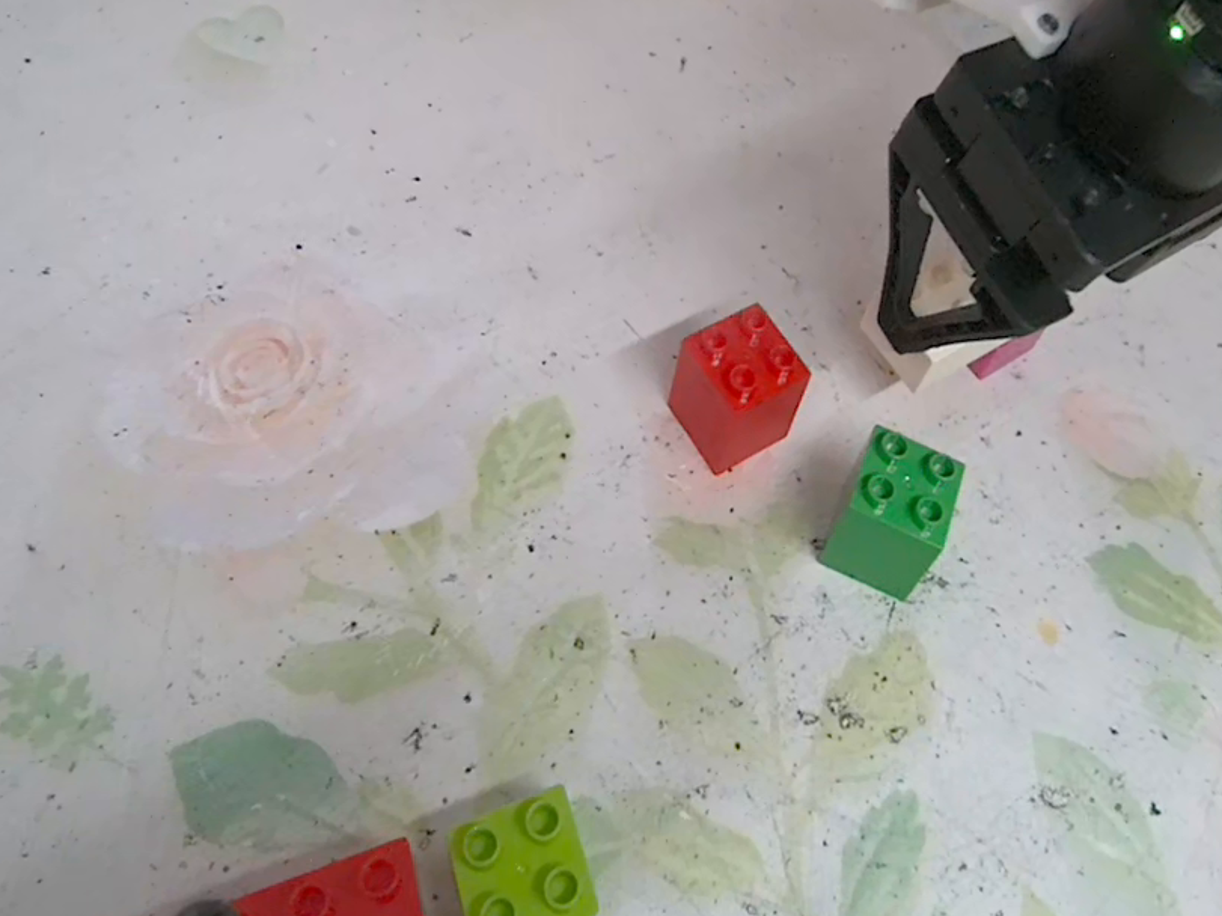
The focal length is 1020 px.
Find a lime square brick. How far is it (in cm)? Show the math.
Pixel: (522, 859)
Opposite edges: (460, 896), (587, 859)
Span in the image = √((587 − 460)² + (896 − 859)²) = 132 px
Real span ≈ 3.1 cm
Distance from the camera = focal length × real span ÷ span in the image = 1020 × 3.1 ÷ 132 = 24.0 cm
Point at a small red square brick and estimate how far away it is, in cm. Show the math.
Pixel: (743, 375)
Opposite edges: (701, 330), (774, 442)
Span in the image = √((774 − 701)² + (442 − 330)²) = 134 px
Real span ≈ 4.3 cm
Distance from the camera = focal length × real span ÷ span in the image = 1020 × 4.3 ÷ 134 = 32.7 cm
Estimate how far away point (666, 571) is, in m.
0.32
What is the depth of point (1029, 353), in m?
0.40
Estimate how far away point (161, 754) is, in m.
0.27
